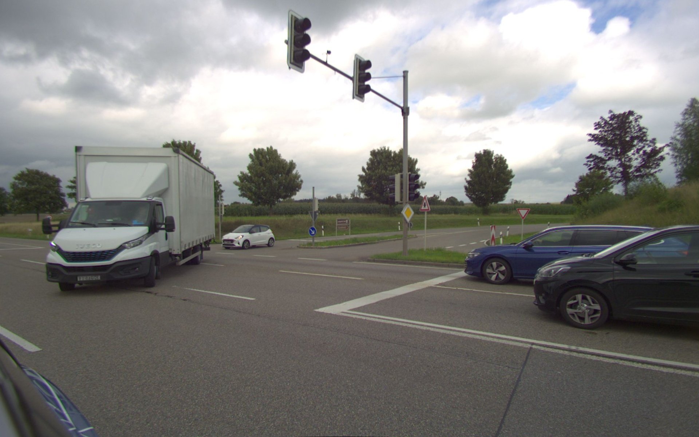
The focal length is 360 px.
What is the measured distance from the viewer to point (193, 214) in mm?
12165

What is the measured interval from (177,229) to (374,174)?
45.0 metres

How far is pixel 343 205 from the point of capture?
6520 centimetres

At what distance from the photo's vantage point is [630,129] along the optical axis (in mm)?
31068

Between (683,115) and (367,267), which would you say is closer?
(367,267)

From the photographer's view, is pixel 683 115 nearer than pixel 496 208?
Yes

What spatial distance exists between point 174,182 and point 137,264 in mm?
2929

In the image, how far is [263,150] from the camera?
49370mm

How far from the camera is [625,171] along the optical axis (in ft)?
95.9

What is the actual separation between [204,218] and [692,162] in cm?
4315

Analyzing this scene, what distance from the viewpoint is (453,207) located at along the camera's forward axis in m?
76.3

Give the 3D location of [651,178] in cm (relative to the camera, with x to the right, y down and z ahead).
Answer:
(2446, -298, 2892)

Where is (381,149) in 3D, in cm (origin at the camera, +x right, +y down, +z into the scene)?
(552, -972, 5400)

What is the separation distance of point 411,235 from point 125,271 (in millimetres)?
31824

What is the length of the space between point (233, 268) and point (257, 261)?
7.78 ft

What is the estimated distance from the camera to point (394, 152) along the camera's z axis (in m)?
53.4

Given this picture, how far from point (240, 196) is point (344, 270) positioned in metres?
39.1

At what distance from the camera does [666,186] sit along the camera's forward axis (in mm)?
23198

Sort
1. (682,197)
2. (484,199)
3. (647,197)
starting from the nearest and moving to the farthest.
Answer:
(682,197) < (647,197) < (484,199)

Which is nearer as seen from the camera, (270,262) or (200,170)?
(200,170)

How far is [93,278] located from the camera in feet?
26.3

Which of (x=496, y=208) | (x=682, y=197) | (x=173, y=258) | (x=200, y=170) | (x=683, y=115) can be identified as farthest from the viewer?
(x=496, y=208)

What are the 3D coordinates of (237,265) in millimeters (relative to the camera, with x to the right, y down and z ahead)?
(-4012, 1767, 13702)
